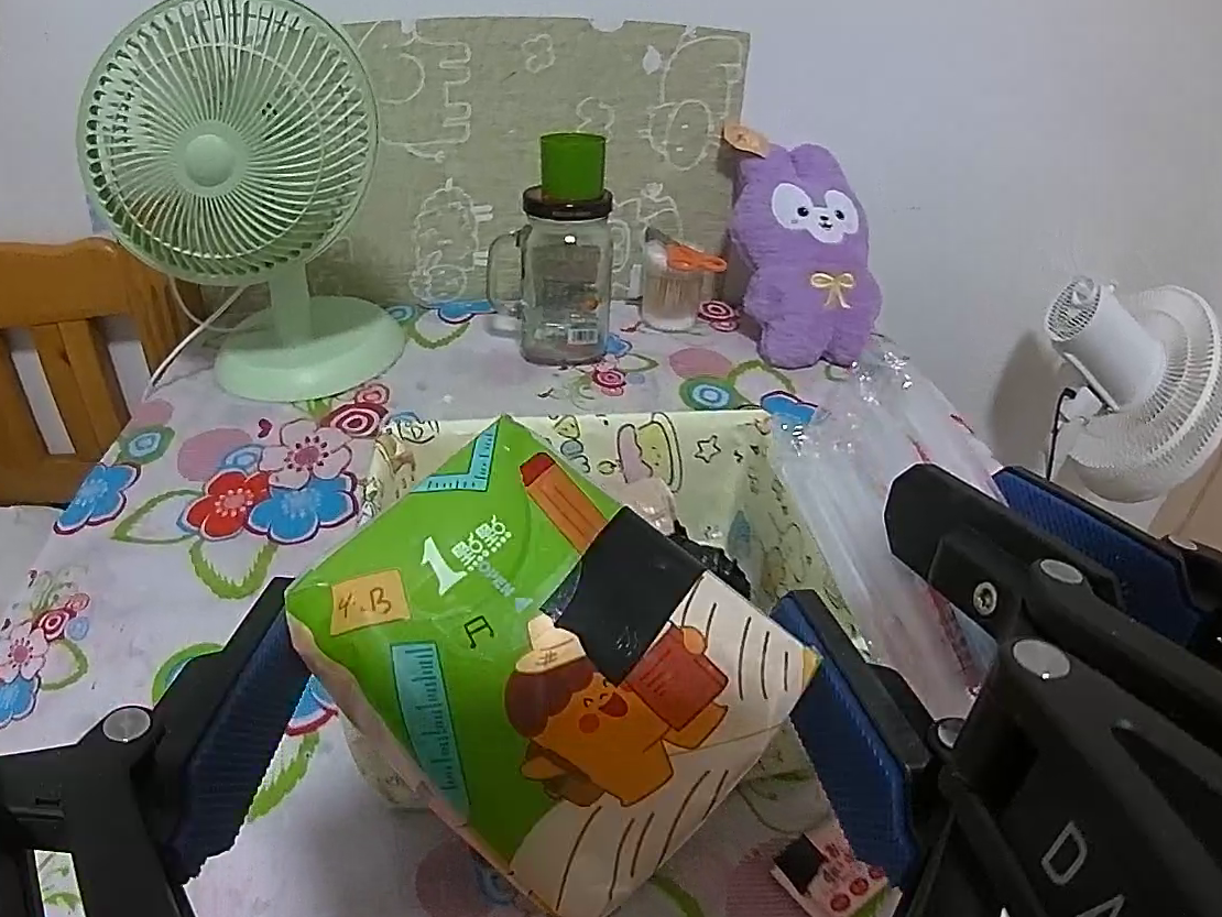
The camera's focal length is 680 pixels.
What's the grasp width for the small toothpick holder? Roughly 66 millimeters.
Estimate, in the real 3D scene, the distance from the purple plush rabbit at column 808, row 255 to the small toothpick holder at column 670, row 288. Roughly 129 millimeters.
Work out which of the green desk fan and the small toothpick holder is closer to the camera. The green desk fan.
